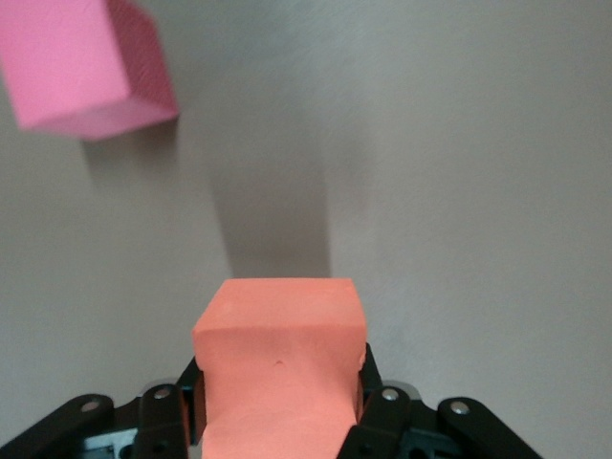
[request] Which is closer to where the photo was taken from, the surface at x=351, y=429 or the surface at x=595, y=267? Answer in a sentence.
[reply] Between the surface at x=351, y=429 and the surface at x=595, y=267, the one more in the foreground is the surface at x=351, y=429.
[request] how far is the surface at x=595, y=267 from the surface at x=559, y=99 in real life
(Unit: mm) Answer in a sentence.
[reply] Taking depth into account, the surface at x=559, y=99 and the surface at x=595, y=267 are 109 millimetres apart.
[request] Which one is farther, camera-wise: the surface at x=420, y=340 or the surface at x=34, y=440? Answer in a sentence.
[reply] When the surface at x=420, y=340 and the surface at x=34, y=440 are compared by camera distance, the farther is the surface at x=420, y=340.
